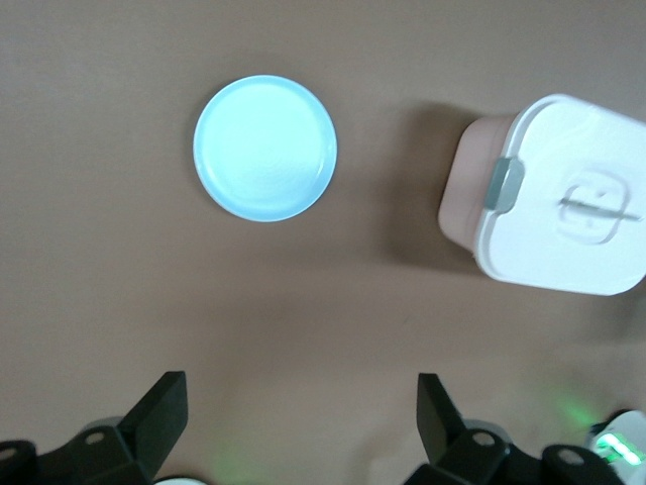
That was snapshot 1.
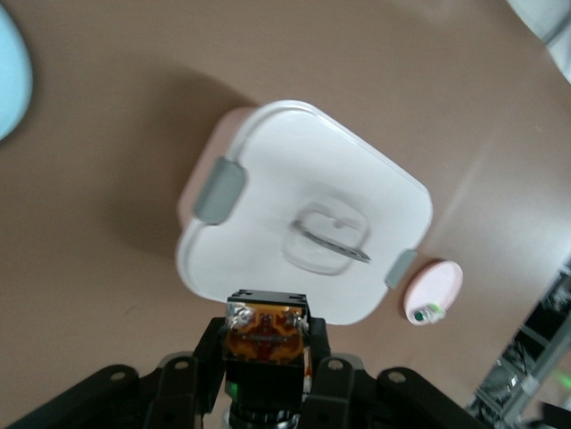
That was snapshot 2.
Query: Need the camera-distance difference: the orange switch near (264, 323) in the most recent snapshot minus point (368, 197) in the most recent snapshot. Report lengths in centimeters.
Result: -28.8
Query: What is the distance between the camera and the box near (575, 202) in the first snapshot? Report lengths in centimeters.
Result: 51.1
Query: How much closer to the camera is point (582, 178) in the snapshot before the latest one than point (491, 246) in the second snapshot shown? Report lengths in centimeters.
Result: 41.9
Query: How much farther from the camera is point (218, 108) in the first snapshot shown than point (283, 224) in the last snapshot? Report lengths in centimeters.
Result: 9.2
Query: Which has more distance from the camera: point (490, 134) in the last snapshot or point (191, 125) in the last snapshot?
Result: point (490, 134) in the last snapshot
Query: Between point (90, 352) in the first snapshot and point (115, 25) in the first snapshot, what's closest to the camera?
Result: point (115, 25) in the first snapshot
